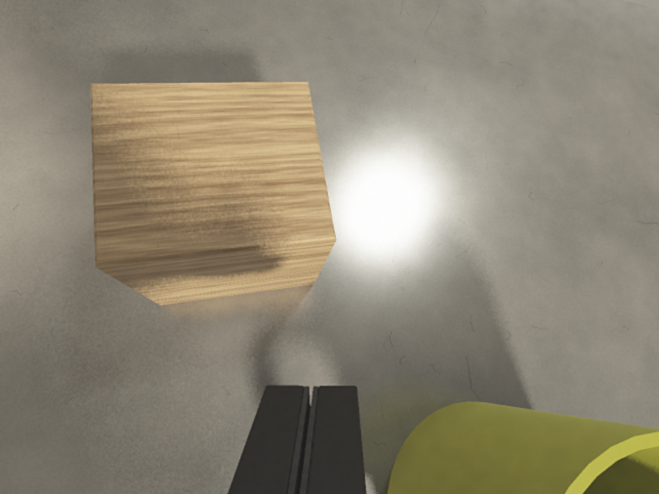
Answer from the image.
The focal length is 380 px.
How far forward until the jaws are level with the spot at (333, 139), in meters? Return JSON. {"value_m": 0.147}
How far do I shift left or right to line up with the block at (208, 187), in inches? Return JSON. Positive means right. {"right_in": -1.3}
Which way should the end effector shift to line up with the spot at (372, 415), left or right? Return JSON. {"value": "right"}
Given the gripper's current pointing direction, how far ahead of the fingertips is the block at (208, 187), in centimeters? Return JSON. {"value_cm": 4.9}
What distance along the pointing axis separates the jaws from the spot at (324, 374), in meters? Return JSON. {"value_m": 0.070}
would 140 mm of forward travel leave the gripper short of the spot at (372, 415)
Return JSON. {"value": false}
